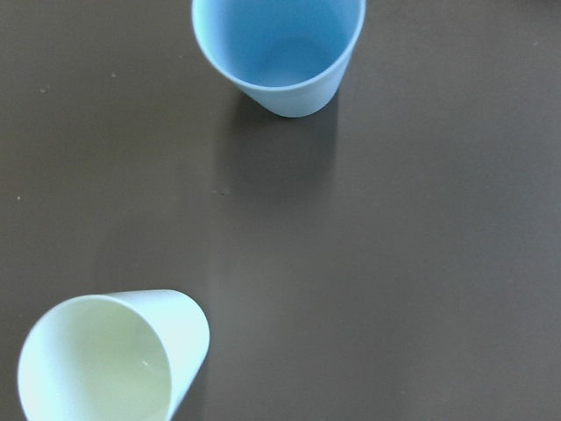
> depth from camera for the spot at (475,227)
A rough figure will do. Write numbers in words.
Nine inches
> depth from camera for the spot at (513,296)
A rough figure will do. Write numbers in words.
Nine inches
> How far into the scene is the spot at (331,326), counting from the camera? A rough figure will do. Write numbers in words.
Ten inches
> I want to know how far the spot at (226,98) is from the camera. A rough figure will do. Write numbers in words.
Ten inches
> How far away does the spot at (219,326) sit from the point where this was shot? A rough figure will do. Write numbers in words.
Ten inches
> 20 inches — is the spot at (259,259) closer than that to the camera? Reply YES or NO.
YES
